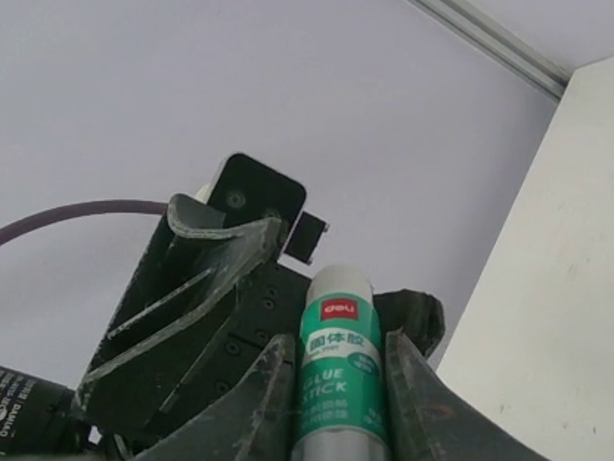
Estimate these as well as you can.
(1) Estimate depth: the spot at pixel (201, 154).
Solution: about 0.770 metres
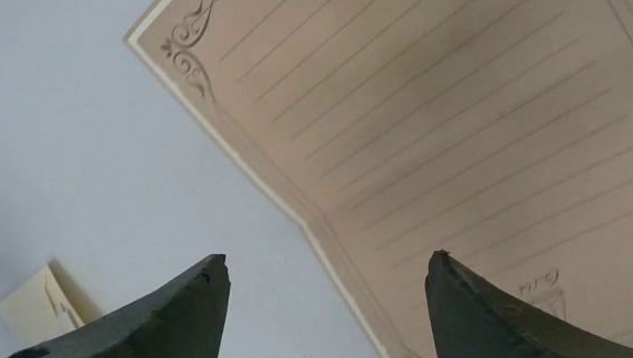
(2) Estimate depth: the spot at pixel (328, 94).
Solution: about 0.239 metres
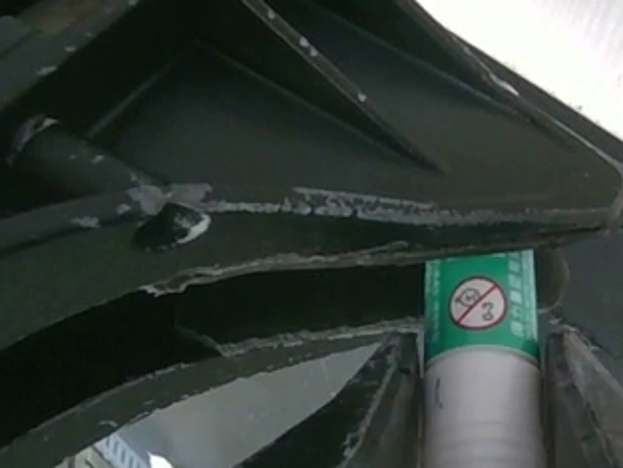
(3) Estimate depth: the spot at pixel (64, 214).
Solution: about 0.109 metres
